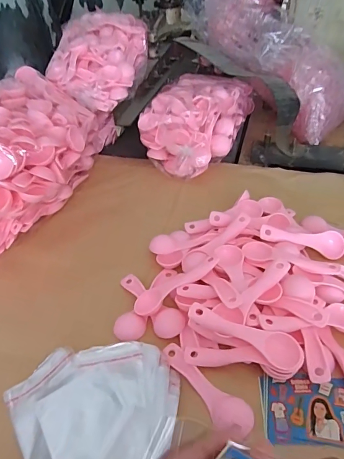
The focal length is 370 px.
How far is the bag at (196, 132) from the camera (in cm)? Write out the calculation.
Opposite edges: (140, 114), (249, 114)
Physical size across the view ≈ 20.6 cm
Size in pixels = 249 - 140 = 109 px
Depth = focal length * physical size / size in pixels = 370 * 20.6 / 109 = 69.9 cm
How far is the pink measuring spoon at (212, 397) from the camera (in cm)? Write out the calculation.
Opposite edges: (162, 350), (253, 427)
Physical size across the view ≈ 11.5 cm
Size in pixels = sqrt((253 - 162)^2 + (427 - 350)^2) = 119 px
Depth = focal length * physical size / size in pixels = 370 * 11.5 / 119 = 35.8 cm
